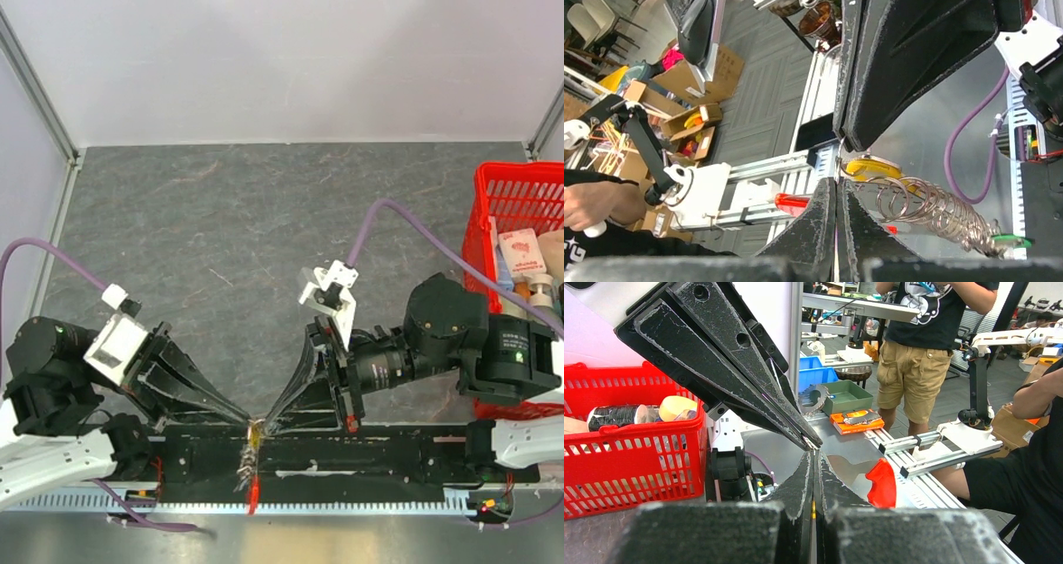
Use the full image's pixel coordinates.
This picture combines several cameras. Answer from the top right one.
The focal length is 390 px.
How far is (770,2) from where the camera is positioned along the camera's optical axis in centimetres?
131.8

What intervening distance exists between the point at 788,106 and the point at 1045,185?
6.718 feet

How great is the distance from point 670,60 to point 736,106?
642 millimetres

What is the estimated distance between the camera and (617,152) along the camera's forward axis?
2830mm

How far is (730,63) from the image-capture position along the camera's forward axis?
3.073m

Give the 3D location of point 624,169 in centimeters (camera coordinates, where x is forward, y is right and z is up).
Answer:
(266.0, -124.5, -19.1)

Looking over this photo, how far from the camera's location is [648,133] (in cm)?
93.1

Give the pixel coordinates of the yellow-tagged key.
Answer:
(871, 167)

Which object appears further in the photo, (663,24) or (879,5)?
(663,24)

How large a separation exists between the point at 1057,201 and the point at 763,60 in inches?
106.51

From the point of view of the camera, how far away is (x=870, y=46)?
0.443 ft

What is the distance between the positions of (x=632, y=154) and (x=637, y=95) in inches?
18.10

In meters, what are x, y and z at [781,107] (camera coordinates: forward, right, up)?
(2.504, -0.198, 0.219)

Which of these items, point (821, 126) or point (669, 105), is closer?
point (821, 126)

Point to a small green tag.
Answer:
[1008,240]

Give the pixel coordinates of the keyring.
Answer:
(930, 211)

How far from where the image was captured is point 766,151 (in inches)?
93.30

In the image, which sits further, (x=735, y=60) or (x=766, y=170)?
(x=735, y=60)

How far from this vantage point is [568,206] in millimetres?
764

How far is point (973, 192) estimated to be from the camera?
0.545 m
